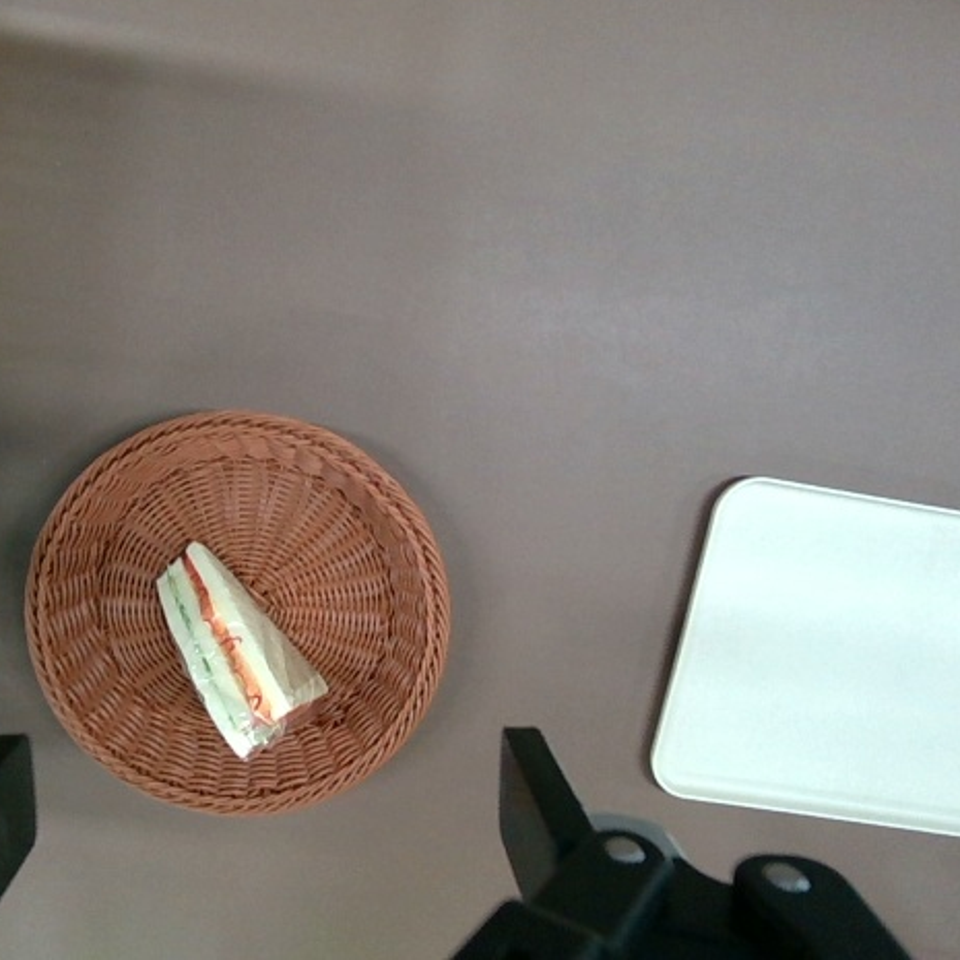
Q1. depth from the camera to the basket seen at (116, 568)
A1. 58.8 centimetres

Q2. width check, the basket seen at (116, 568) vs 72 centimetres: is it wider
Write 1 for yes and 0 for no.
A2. 0

